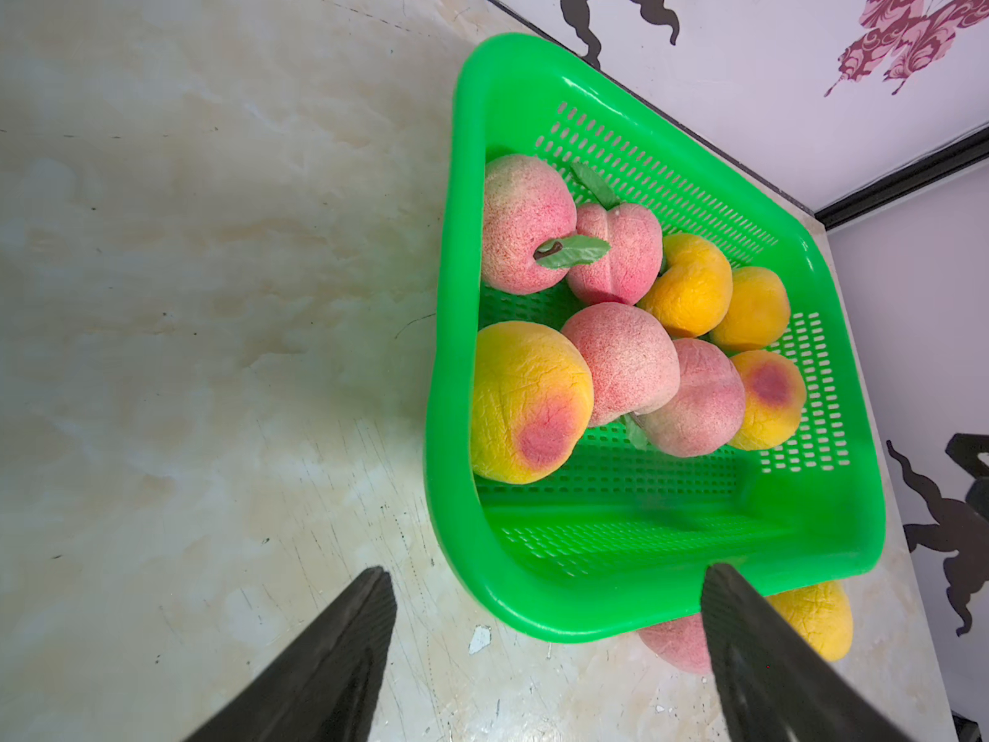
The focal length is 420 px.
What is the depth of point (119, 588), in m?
0.150
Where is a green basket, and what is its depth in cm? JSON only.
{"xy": [581, 552], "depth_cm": 19.5}
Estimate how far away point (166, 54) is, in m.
0.200
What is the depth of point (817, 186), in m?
0.691
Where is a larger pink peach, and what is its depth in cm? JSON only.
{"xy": [528, 196], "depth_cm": 21.5}
